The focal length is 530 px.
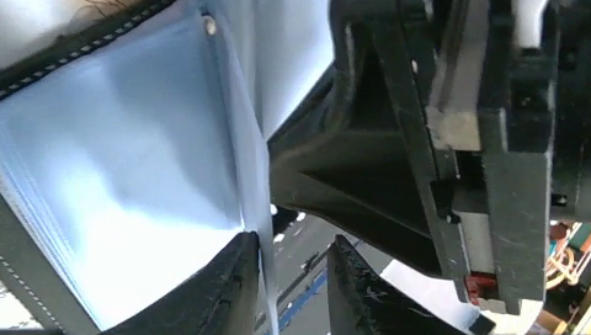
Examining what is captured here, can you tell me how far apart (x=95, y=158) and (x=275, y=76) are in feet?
0.211

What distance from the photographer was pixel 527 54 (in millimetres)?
75

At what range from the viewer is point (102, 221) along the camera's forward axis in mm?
151

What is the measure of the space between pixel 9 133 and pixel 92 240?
0.043 metres

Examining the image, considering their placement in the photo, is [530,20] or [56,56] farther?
[56,56]

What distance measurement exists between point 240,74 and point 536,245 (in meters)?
0.100

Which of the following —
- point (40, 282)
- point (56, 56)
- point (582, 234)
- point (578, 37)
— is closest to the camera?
point (578, 37)

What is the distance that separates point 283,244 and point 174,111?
0.106 metres

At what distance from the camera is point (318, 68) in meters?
0.191

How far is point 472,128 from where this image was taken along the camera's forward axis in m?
0.074

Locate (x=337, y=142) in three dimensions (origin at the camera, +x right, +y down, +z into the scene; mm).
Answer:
(11, -7, 139)

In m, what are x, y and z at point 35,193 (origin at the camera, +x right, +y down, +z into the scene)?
(-0.065, 0.007, 0.131)

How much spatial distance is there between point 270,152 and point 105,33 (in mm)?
61

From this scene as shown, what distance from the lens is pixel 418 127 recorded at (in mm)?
97

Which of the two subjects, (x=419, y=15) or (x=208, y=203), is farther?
(x=208, y=203)

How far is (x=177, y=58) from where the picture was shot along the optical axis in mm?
149

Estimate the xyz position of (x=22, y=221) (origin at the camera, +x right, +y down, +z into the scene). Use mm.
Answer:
(-68, 13, 132)

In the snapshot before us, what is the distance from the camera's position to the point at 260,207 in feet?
0.626

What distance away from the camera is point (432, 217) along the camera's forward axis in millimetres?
119

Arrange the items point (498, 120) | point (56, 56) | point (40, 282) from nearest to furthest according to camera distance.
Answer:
point (498, 120) → point (56, 56) → point (40, 282)

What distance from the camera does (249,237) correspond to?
0.139m

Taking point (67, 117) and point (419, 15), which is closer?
point (419, 15)

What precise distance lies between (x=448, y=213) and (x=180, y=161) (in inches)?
3.42
